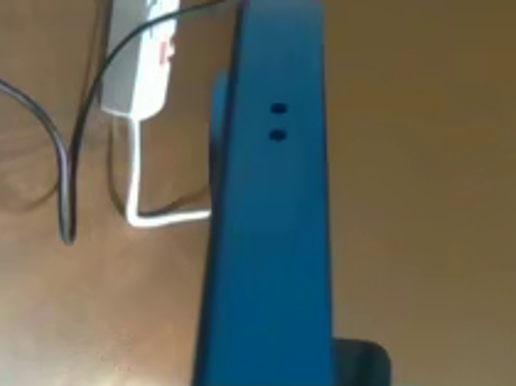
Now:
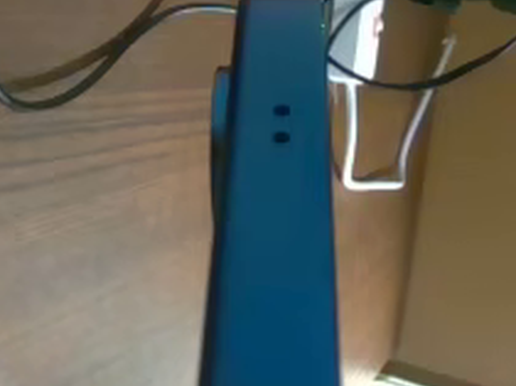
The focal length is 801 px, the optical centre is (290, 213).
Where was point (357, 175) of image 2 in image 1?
[145, 211]
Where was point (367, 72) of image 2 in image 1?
[153, 103]
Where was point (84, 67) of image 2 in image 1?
out of view
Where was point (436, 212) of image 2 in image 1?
hidden
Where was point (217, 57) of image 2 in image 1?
out of view
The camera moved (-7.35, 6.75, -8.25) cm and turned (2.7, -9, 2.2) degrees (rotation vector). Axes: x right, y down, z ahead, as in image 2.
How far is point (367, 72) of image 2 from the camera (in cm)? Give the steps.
Same point in image 1: (153, 103)
Lens distortion: small
With the camera's turn undone = (153, 103) rotated by (-2.7, 9, -2.2) degrees = (277, 145)
Disparity in x = 277 - 367 = -90 px
Pixels from centre = 277 - 290 = -13 px
Depth = (focal length · move right - pixels from centre · move ahead) / disparity = (801 · (-7.35) - (-13) · (-8.25)) / (-90) = (-5887.35 - 107.25) / (-90) = -5994.6 / (-90) = 66.6 cm
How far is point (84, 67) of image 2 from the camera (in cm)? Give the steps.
Same point in image 1: out of view, so can't triangulate
Estimated depth ≈ 36.1 cm
